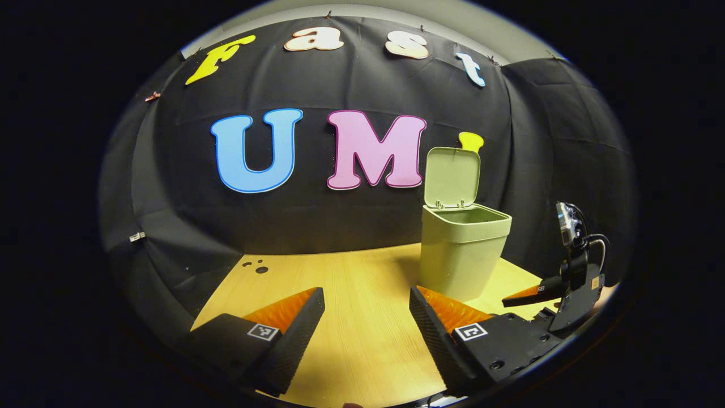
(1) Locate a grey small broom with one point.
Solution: not found
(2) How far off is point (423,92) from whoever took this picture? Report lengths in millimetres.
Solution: 544 mm
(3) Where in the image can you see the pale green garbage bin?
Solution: (463,249)
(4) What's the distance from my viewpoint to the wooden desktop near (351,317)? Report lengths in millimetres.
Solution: 388 mm
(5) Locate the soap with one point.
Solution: not in view
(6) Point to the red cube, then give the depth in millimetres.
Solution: not found
